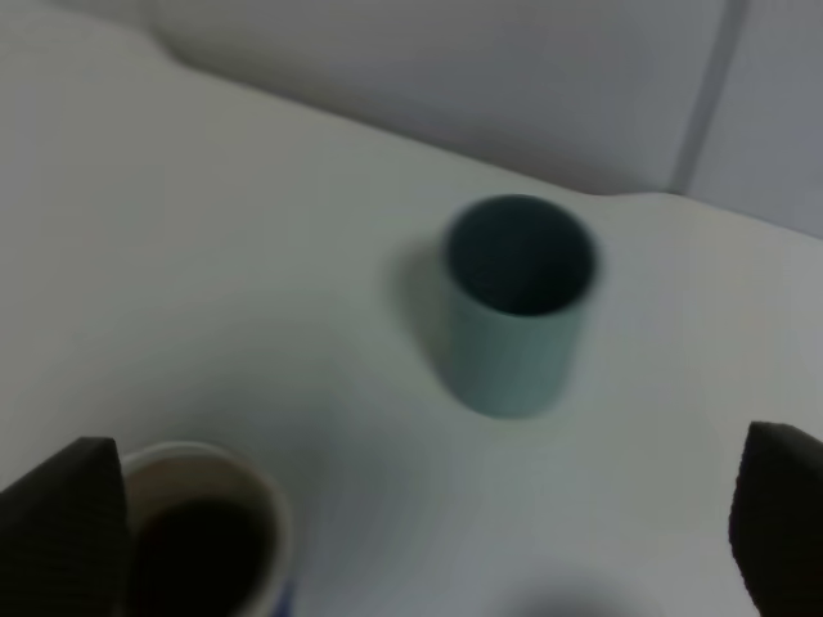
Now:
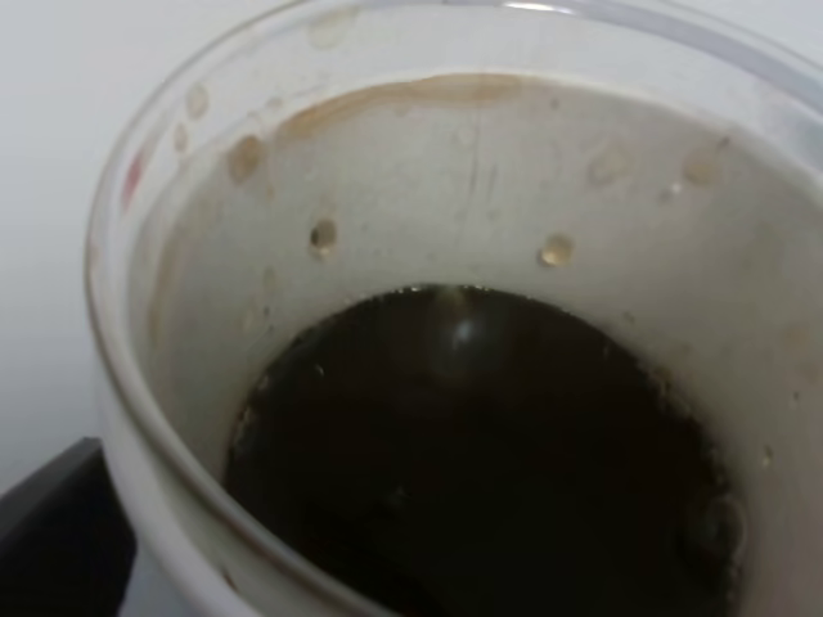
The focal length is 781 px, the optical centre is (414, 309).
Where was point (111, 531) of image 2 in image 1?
on the gripper
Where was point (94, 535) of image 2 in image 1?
on the gripper
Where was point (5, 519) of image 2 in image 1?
on the gripper
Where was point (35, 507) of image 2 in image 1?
on the gripper
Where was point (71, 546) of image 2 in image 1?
on the gripper
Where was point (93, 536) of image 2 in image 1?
on the gripper
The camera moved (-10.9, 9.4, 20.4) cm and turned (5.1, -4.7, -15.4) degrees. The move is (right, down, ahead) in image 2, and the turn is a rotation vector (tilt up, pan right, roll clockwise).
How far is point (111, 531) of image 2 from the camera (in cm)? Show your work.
In image 1: it moves with the camera, so can't triangulate
Depth by eye ≈ 10.1 cm
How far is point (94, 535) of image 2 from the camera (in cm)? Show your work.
In image 1: it moves with the camera, so can't triangulate
Depth by eye ≈ 9.7 cm
